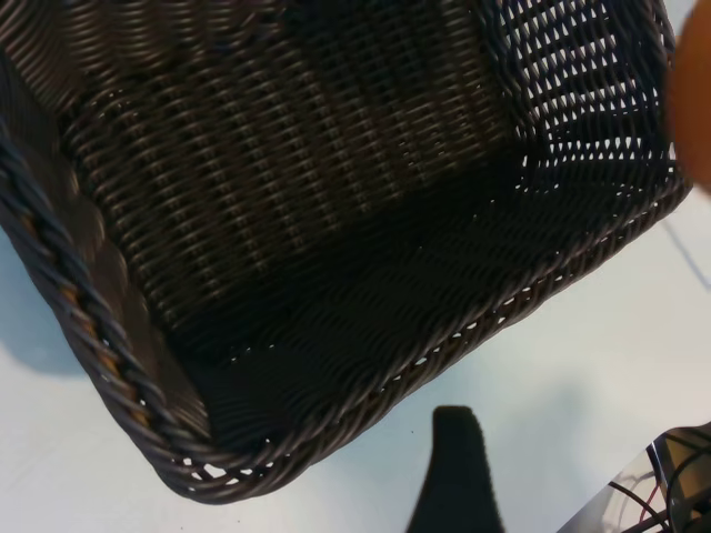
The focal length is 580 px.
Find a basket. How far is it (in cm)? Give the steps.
Position in the image: (533, 283)
Edges: (17, 252), (618, 252)
Apparent size = 618 - 17 = 601 px
Actual size ≈ 22.1 cm
Depth = focal length · actual size / apparent size = 580 · 22.1 / 601 = 21.3 cm
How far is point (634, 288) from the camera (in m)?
0.40
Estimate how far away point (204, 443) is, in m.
0.17
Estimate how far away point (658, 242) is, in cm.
40.9
